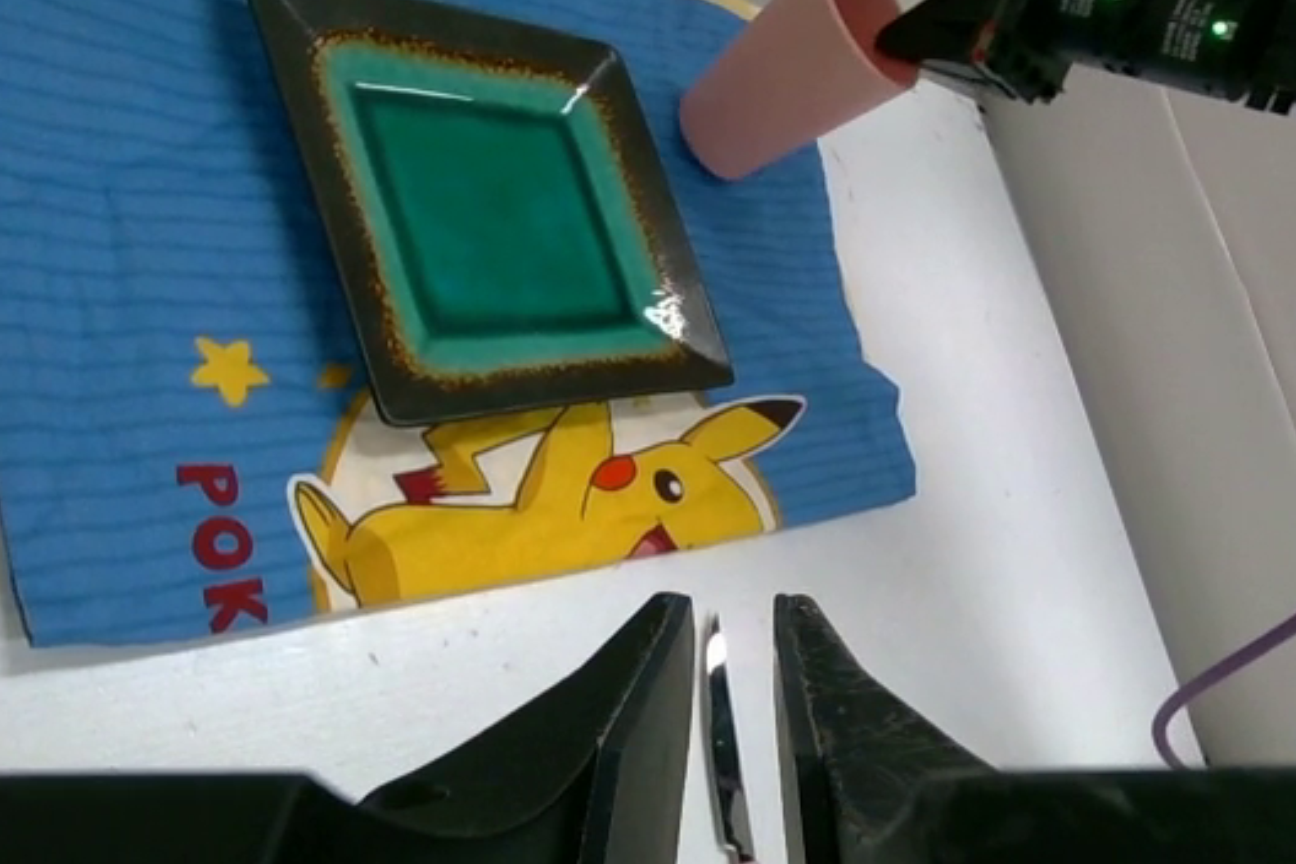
From the camera's view, relative to the plate at (489, 200), the knife at (730, 786) is on the right.
Horizontal move in the image needed to bring the cup at (786, 96) to the plate at (489, 200): left.
Vertical direction of the plate at (489, 200) from the knife at (730, 786) in the frame: up
In image terms, the vertical direction the cup at (786, 96) must move to reach the knife at (730, 786) is down.
